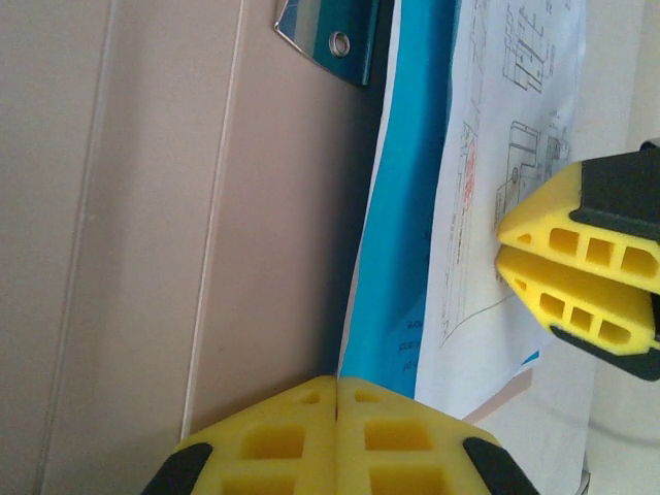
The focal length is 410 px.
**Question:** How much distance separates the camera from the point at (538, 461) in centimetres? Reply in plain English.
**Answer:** From the lens, the point at (538, 461) is about 28.2 centimetres away.

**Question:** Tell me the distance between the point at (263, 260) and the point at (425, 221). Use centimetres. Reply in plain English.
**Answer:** The point at (263, 260) and the point at (425, 221) sit about 5.8 centimetres from each other.

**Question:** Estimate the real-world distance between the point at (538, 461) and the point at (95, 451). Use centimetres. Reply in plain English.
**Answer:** The point at (538, 461) and the point at (95, 451) sit about 31.0 centimetres from each other.

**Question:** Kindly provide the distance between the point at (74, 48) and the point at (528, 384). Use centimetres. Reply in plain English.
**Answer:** The point at (74, 48) and the point at (528, 384) sit about 26.7 centimetres from each other.

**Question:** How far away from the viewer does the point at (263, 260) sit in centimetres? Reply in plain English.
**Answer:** Seen from the camera, the point at (263, 260) lies at a depth of 8.5 centimetres.

